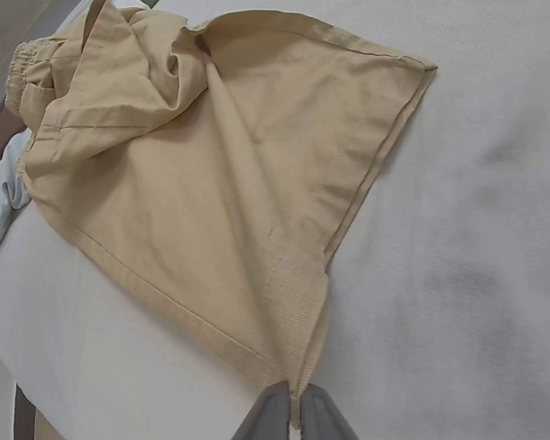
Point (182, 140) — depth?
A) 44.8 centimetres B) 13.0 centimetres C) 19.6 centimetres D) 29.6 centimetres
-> C
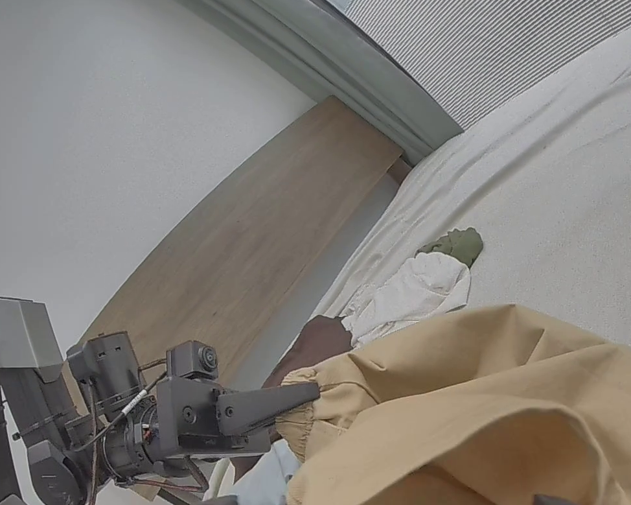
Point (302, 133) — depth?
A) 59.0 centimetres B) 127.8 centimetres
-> B
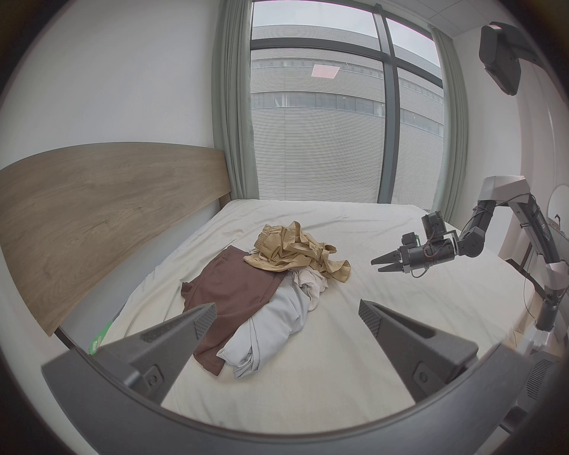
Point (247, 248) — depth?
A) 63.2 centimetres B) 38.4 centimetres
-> A
